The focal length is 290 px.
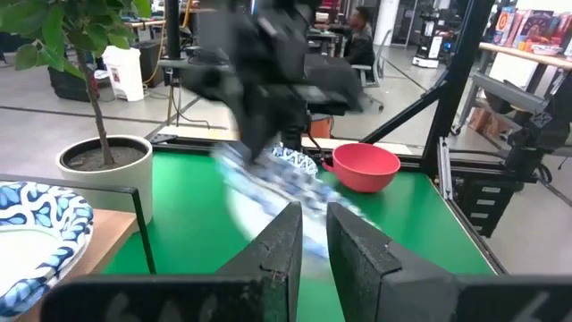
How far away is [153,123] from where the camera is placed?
307.6 cm

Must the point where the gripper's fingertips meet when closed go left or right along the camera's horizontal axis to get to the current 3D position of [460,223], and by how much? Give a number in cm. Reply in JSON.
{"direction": "right", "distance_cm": 34.9}

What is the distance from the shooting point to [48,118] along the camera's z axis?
2952 millimetres

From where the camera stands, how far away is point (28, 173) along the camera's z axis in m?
2.074

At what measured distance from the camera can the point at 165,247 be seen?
481 millimetres

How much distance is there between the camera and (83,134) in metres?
2.707

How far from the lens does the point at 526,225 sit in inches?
83.18

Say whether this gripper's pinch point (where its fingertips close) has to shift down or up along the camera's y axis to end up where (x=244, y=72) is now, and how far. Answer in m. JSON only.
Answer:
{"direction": "up", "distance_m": 0.103}

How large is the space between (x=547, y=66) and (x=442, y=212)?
292.7 centimetres

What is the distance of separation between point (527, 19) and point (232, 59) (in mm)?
3936

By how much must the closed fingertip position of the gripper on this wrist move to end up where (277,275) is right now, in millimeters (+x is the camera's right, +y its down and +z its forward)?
(-12, 3, -53)

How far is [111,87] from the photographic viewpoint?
12.503 ft

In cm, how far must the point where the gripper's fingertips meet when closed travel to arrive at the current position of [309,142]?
76.6

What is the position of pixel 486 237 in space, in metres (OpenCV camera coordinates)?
(0.594, 0.220, 0.860)

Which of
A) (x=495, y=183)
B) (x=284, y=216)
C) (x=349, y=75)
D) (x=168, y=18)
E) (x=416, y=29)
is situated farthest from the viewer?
(x=416, y=29)

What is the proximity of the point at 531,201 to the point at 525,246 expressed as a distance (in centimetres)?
72.0

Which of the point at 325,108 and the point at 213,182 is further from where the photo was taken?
the point at 213,182

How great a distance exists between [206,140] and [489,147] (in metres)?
3.412

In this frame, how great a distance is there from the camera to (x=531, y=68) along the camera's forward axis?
270.1 centimetres

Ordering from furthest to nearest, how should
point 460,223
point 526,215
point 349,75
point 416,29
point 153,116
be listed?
1. point 416,29
2. point 153,116
3. point 526,215
4. point 460,223
5. point 349,75

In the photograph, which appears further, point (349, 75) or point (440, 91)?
point (440, 91)

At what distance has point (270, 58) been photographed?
244 millimetres

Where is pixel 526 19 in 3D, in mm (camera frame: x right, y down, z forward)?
(2443, -1484, 2937)

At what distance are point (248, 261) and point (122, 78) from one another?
13.757 ft

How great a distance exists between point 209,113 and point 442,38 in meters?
3.964

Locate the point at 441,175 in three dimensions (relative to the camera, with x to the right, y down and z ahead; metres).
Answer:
(0.382, 0.029, 0.717)

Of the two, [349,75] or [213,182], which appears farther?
[213,182]
